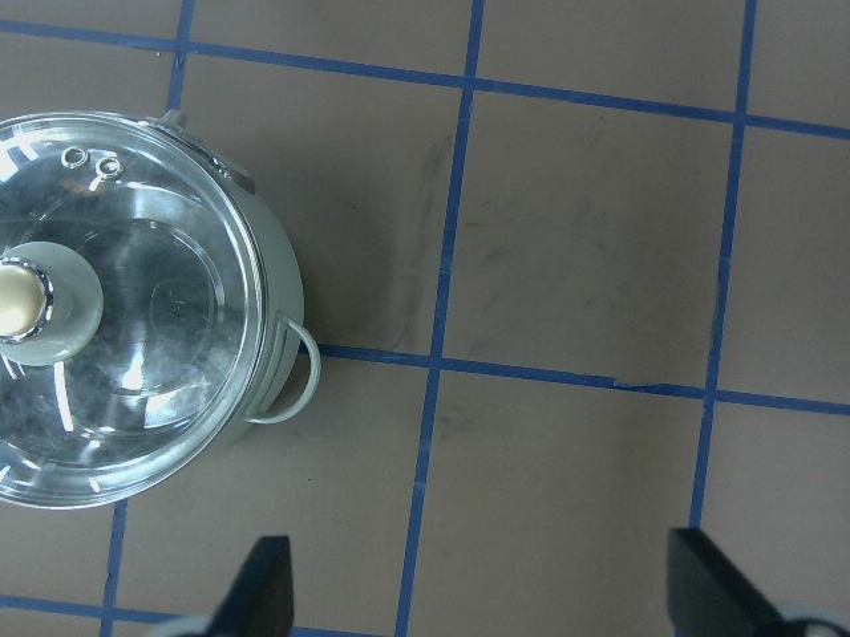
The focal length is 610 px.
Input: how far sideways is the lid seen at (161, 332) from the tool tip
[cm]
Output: For the fingers to line up with the lid seen at (161, 332), the hand should shift 20.9 cm left.
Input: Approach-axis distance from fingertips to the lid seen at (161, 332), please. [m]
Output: Ignoring sideways offset, the lid seen at (161, 332) is ahead of the fingertips along the approach axis by 0.294 m.
